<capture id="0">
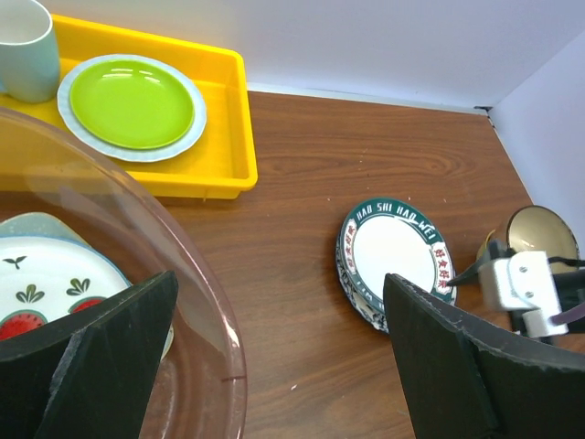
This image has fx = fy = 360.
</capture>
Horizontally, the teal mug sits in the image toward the left.
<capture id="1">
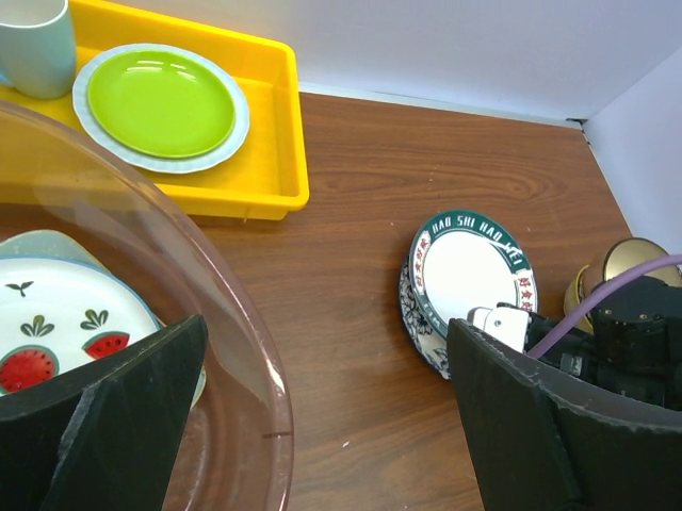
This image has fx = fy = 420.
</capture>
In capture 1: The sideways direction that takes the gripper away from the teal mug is right.
